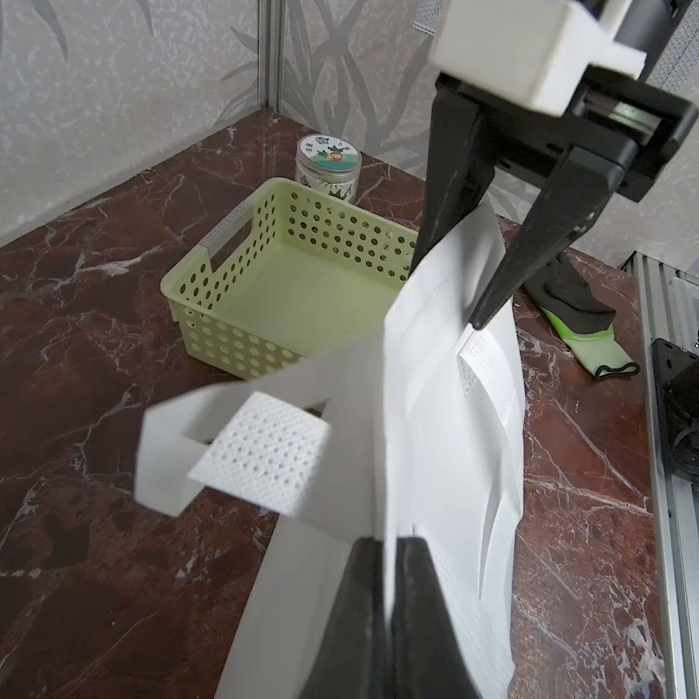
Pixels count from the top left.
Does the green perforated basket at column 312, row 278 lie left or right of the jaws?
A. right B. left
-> B
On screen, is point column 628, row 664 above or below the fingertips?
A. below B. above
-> A
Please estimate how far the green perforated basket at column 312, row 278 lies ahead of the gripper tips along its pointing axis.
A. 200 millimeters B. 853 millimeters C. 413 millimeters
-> C
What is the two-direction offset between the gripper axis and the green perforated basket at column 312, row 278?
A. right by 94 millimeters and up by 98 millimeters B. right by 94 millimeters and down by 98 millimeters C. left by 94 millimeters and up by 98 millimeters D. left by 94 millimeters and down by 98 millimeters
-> D
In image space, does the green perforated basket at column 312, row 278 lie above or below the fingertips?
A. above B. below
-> A
